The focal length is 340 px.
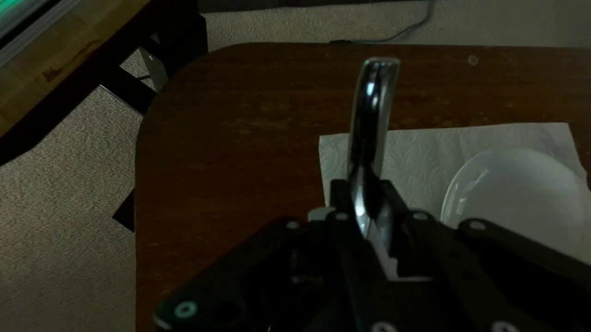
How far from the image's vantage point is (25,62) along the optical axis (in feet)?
0.93

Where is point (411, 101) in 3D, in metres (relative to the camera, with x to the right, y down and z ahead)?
(0.138, -0.080, 0.408)

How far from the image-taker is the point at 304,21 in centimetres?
122.5

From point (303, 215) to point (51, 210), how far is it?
2.978 ft

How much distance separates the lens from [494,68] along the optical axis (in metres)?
0.45

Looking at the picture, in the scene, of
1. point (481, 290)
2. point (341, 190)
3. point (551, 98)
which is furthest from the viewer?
point (551, 98)

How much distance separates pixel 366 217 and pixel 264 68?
0.26 m

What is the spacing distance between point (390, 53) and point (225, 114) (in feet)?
0.72

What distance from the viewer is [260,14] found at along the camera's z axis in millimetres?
1191

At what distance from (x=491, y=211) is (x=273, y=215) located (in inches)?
9.72

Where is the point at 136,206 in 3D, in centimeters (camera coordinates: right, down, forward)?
(-15.0, 3.7, 31.9)

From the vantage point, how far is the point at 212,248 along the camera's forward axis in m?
0.32

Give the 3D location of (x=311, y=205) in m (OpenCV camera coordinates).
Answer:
(0.016, 0.040, 0.353)

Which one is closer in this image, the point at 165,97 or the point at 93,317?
the point at 165,97

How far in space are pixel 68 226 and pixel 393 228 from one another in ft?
3.46

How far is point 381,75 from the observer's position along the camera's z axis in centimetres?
14.7

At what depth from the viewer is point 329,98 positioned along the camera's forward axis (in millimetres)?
387

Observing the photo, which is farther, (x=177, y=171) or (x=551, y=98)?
(x=551, y=98)

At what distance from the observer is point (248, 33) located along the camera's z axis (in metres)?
1.17

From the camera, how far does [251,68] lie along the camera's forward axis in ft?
1.23

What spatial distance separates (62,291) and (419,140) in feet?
3.25

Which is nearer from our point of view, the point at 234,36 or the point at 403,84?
the point at 403,84

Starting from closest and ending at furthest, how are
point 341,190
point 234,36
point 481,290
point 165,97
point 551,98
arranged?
point 481,290 < point 341,190 < point 165,97 < point 551,98 < point 234,36
